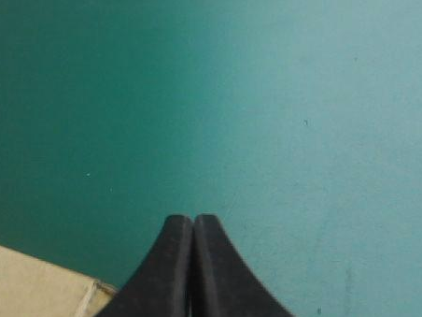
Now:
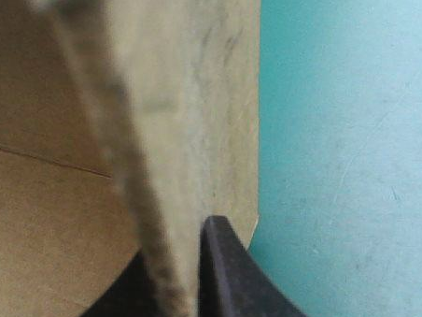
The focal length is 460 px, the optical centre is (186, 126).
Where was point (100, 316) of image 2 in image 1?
on the gripper
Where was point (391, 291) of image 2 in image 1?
out of view
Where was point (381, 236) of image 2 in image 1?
hidden
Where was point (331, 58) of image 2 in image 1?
[196, 184]
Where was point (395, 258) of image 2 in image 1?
hidden
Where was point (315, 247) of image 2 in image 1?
hidden
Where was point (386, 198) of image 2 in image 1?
hidden
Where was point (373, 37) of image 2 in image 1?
[218, 168]
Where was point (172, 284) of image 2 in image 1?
on the gripper
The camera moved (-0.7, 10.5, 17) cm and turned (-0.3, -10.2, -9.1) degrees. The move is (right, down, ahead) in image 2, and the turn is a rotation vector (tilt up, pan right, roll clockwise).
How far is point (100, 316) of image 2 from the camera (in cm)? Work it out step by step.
In image 1: it moves with the camera, so can't triangulate
Estimated depth: about 7.4 cm
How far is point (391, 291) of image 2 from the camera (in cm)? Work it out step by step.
In image 1: out of view, so can't triangulate
Estimated depth: about 21.0 cm
